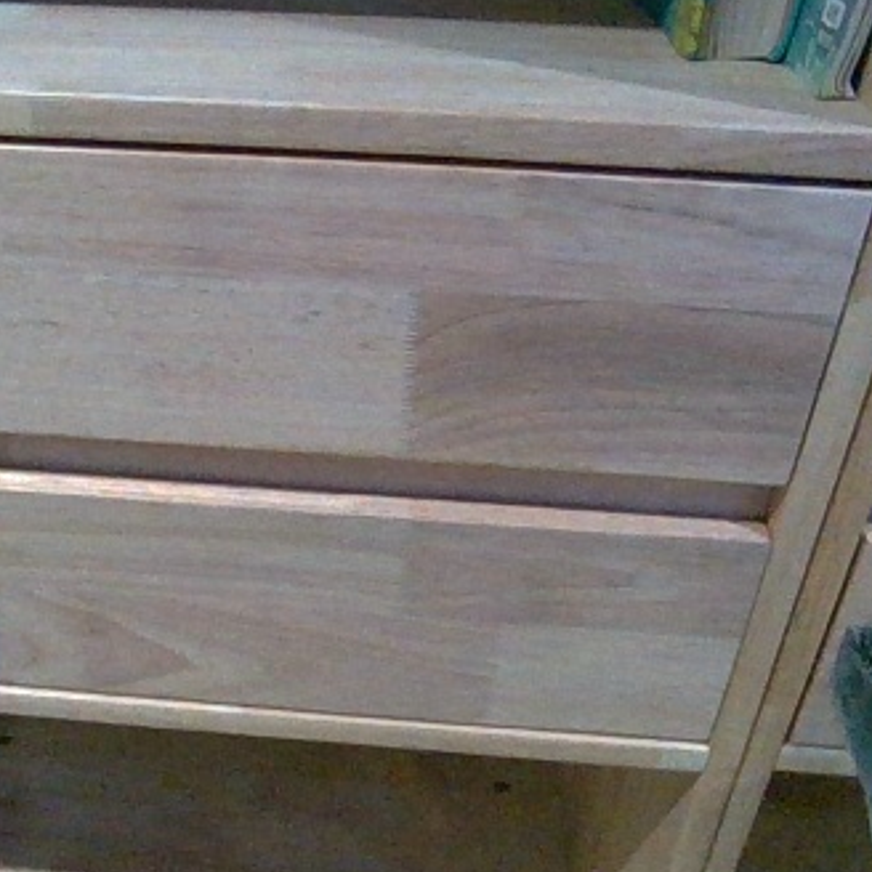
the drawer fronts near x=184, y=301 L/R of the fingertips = left
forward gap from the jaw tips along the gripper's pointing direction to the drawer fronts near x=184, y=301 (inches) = 12.7
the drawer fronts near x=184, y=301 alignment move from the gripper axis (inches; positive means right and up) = (-2.4, -3.9)
